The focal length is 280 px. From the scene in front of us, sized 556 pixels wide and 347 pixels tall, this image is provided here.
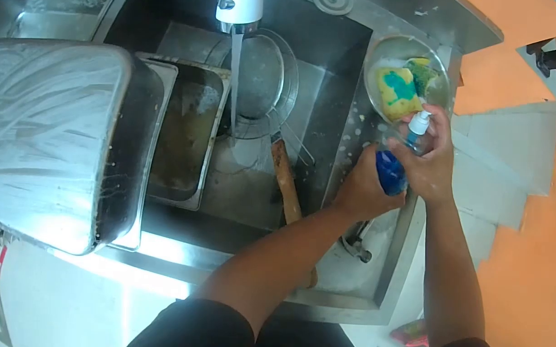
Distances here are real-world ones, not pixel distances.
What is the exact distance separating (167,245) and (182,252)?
0.098 feet

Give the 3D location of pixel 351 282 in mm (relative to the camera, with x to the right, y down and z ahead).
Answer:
(146, 223, 522)

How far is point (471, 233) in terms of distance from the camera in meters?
1.290

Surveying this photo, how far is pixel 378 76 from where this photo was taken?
481 mm

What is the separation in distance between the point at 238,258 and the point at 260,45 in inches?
19.50

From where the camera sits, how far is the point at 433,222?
365mm

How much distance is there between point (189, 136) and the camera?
71.5cm

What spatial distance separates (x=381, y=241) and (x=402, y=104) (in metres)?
0.278

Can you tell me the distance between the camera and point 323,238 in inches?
15.16

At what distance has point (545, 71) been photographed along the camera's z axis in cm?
41.9

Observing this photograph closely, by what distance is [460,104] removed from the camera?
0.830 meters

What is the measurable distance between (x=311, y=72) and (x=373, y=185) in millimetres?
480

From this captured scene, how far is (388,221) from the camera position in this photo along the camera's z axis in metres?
0.526

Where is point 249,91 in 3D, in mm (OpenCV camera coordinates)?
(-69, -186, 614)

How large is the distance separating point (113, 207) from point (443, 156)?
47.7cm

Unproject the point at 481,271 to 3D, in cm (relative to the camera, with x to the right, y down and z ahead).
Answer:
(125.5, 60.5, 131.3)

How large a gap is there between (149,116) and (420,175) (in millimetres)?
423

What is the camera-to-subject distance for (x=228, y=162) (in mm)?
771
